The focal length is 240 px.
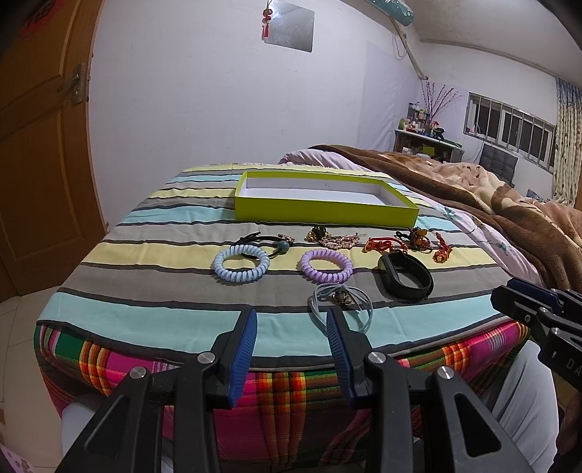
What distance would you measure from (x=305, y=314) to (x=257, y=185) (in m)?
0.317

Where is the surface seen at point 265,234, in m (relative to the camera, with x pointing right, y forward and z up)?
(-0.032, 0.287, 0.002)

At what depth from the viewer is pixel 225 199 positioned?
1.261ft

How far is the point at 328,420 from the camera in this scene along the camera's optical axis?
11.9 centimetres

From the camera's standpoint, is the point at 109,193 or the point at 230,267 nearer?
the point at 230,267

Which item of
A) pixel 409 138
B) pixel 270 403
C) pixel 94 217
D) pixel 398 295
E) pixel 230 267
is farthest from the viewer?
pixel 409 138

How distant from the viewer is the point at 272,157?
5.217 feet

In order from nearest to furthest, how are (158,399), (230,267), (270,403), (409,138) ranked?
1. (158,399)
2. (270,403)
3. (230,267)
4. (409,138)

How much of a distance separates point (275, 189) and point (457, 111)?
280.6 cm

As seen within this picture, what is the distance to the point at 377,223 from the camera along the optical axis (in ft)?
1.096

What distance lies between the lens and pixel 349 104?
1.762 metres

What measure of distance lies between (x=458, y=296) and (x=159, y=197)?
48.2 cm

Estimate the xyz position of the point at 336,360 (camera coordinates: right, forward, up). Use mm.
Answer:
(19, 88, -52)

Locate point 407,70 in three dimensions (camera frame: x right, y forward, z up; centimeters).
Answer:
(131.6, 195.8, 194.8)

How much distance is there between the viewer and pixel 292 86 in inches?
55.48

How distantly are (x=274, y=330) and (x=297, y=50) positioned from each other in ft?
5.879

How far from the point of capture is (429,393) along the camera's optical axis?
0.056 meters

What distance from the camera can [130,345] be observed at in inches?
5.02

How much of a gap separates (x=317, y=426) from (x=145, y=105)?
1.459m

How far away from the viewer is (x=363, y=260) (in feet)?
0.834

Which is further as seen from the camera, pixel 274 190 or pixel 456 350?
pixel 274 190

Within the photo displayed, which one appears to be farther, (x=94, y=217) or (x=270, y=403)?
(x=94, y=217)

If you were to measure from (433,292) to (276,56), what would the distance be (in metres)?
1.655
